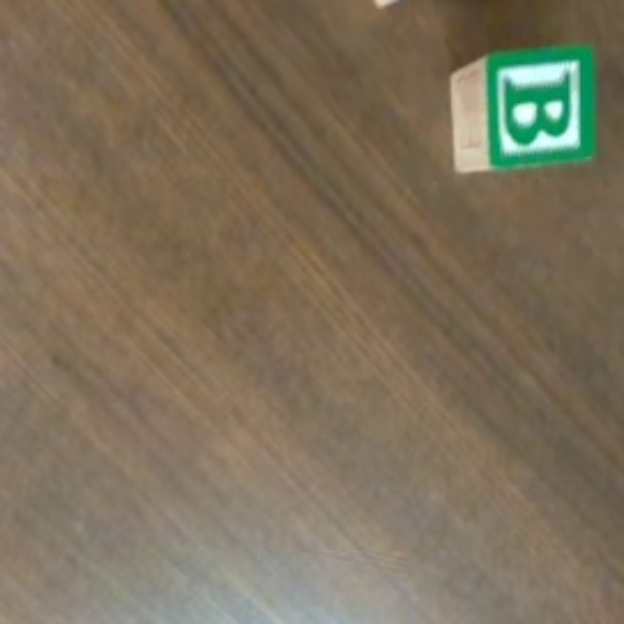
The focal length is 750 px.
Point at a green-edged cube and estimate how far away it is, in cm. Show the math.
Position in the image: (523, 95)
Opposite edges: (451, 114), (596, 103)
Span in pixels = sqrt((596 - 451)^2 + (114 - 103)^2) = 145 px
Physical span ≈ 4.0 cm
Depth = focal length * physical span / span in pixels = 750 * 4.0 / 145 = 20.7 cm
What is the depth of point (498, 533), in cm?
26.4
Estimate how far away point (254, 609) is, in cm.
26.5
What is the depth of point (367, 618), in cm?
26.8
